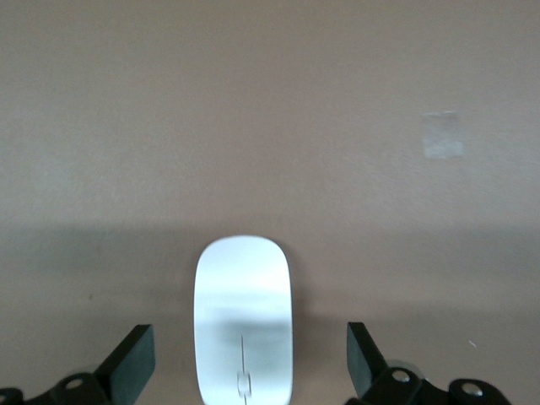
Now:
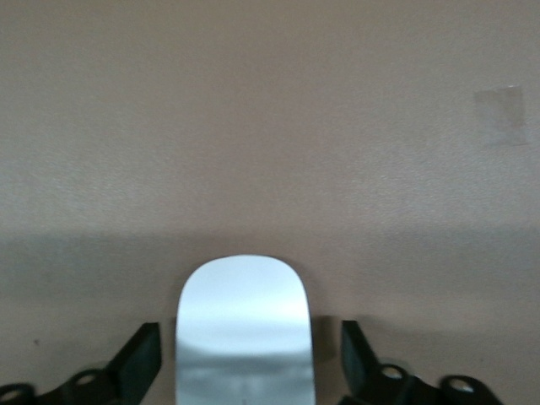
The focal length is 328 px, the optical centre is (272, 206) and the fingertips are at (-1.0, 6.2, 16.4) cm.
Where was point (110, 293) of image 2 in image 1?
[143, 264]
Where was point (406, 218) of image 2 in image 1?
[367, 212]
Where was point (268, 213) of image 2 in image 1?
[262, 205]
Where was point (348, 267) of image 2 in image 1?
[323, 248]
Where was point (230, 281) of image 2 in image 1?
[233, 255]
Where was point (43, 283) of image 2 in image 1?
[95, 254]
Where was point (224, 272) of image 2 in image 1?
[228, 250]
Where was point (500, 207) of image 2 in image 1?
[439, 204]
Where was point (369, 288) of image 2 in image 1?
[339, 267]
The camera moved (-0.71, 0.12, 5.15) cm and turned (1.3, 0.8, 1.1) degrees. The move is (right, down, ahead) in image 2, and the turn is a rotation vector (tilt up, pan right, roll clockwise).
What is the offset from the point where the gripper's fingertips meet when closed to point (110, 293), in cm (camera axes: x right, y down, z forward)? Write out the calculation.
Same point in image 1: (143, 264)
Lens distortion: small
With the camera's turn undone = (143, 264) rotated by (-1.3, -0.8, -1.1) degrees = (138, 275)
Shift in x = 138 - 110 = 28 px
Pixels from centre = 138 - 272 = -134 px
Depth = (focal length * move right - pixels from centre * move ahead) / shift = (328 * (-0.71) - (-134) * 5.15) / 28 = (-232.88 - (-690.1)) / 28 = 457.22 / 28 = 16.3 cm
Right of the camera: about -8.2 cm
Down from the camera: about 4.4 cm
Offset = (right, down, depth) - fingertips = (-8.2, 4.4, 16.3) - (-1.0, 6.2, 16.4) = (-7.2, -1.8, -0.1) cm
Between the fingers? no
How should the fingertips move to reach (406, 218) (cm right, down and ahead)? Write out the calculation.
Same point in image 1: (367, 212)
Lens distortion: small
With the camera's turn undone = (367, 212) rotated by (-1.3, -0.8, -1.1) degrees = (362, 218)
Shift in x = 362 - 406 = -44 px
Pixels from centre = 362 - 272 = 90 px
Depth = (focal length * move right - pixels from centre * move ahead) / shift = (328 * (-0.71) - 90 * 5.15) / (-44) = (-232.88 - 463.5) / (-44) = -696.38 / (-44) = 15.8 cm
Right of the camera = (x - centre x) * depth / focal length = (406 - 272) * 15.8 / 328 = 6.5 cm
Down from the camera = (y - centre y) * depth / focal length = (218 - 206) * 15.8 / 328 = 0.6 cm
Offset = (right, down, depth) - fingertips = (6.5, 0.6, 15.8) - (-1.0, 6.2, 16.4) = (7.5, -5.6, -0.6) cm
Between the fingers? no
